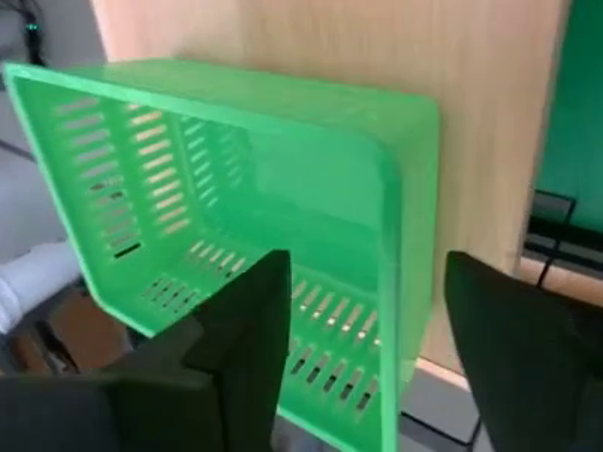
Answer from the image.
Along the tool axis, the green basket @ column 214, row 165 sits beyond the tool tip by 5.3 inches.
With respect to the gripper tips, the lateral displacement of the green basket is 2.7 inches to the left.
